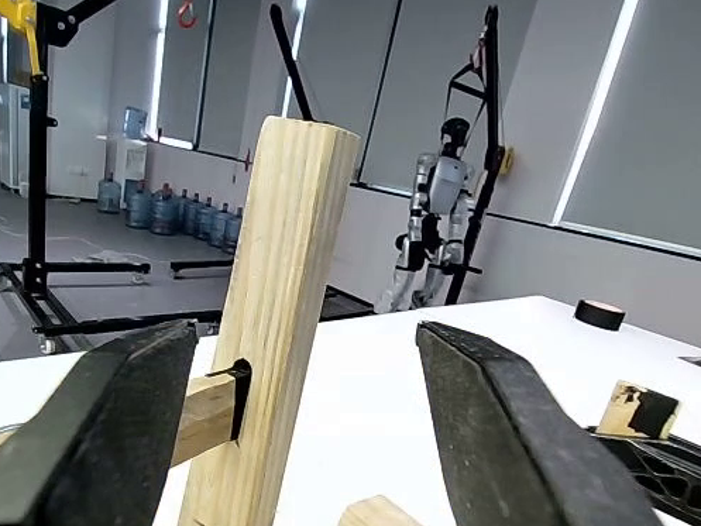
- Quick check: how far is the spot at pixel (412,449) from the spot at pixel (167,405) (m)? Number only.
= 0.346
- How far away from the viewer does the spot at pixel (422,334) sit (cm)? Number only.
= 9.9
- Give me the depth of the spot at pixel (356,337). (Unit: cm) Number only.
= 61.9
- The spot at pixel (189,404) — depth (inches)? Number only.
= 5.3
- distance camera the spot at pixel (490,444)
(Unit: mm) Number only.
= 65
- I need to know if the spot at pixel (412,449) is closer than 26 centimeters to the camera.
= no
